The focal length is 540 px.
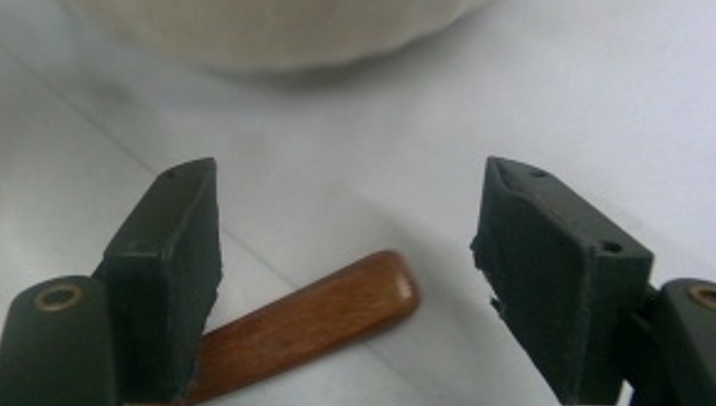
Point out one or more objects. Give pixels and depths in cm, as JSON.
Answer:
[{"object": "wooden handle", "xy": [298, 323], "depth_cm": 11.6}]

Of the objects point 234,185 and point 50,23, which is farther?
point 50,23

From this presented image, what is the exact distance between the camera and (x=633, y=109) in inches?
5.63

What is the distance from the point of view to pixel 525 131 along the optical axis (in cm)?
14.1

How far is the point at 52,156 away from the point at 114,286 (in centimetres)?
9.3

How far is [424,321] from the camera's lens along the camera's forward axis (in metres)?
0.123

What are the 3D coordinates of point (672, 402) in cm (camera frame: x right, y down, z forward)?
(3.6, 2.3, 6.6)

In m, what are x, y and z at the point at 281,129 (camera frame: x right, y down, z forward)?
(-0.021, -0.020, 0.142)

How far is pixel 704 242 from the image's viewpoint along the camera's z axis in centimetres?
13.0

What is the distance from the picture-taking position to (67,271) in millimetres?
127

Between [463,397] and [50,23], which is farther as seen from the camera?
[50,23]

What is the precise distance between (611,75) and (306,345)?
0.106 metres

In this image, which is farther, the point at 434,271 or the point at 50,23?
the point at 50,23

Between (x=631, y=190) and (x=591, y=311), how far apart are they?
0.072 m

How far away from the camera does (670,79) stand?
146 millimetres

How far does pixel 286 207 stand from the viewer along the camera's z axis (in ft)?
0.438

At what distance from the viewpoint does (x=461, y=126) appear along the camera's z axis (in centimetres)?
14.2

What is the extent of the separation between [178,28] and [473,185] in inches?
3.12
